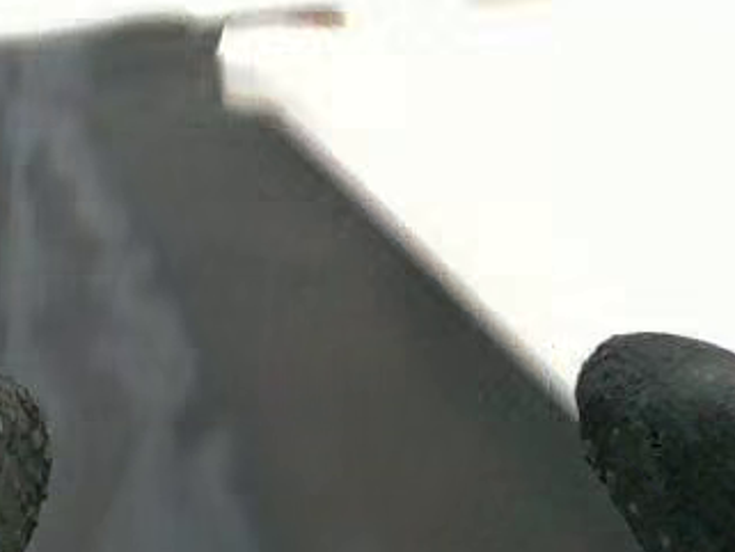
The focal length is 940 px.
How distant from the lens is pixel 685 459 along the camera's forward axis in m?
0.086

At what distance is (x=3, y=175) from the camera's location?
0.450 meters

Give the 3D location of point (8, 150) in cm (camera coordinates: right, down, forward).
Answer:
(-19.1, -6.7, 47.8)

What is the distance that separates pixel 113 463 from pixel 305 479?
5.6 cm

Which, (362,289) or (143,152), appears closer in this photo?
(362,289)

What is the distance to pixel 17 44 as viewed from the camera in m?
0.669

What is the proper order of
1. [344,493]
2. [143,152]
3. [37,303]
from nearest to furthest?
[344,493] → [37,303] → [143,152]

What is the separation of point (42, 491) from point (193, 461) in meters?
0.167

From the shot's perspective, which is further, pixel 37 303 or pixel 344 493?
pixel 37 303

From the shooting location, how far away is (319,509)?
24.7 cm

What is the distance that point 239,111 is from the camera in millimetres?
522

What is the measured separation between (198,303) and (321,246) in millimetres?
61

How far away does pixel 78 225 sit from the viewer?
15.60 inches

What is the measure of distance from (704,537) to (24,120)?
507 mm

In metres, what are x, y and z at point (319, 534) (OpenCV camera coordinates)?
(-0.012, 0.067, 0.239)

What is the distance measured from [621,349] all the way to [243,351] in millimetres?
223

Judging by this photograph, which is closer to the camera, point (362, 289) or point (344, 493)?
point (344, 493)

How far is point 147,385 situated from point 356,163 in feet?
0.575

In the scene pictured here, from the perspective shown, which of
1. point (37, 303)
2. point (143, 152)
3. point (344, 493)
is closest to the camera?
point (344, 493)

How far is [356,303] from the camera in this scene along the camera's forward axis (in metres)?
0.337

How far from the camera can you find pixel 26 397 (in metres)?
0.094

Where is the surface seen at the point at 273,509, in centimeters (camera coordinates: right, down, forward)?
(-2.5, 6.3, 24.7)

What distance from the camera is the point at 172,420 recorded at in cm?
27.9
